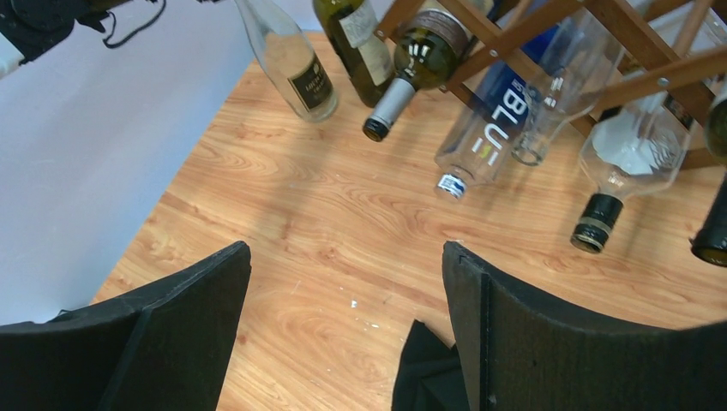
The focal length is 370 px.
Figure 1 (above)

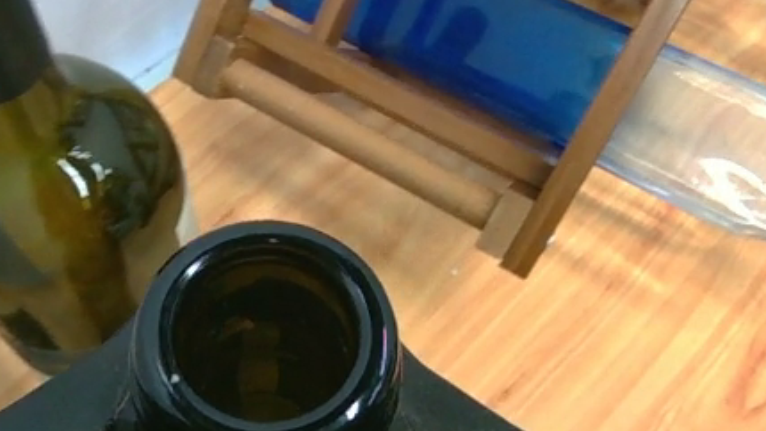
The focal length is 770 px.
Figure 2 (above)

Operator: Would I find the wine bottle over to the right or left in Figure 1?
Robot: right
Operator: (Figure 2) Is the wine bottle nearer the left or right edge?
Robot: left
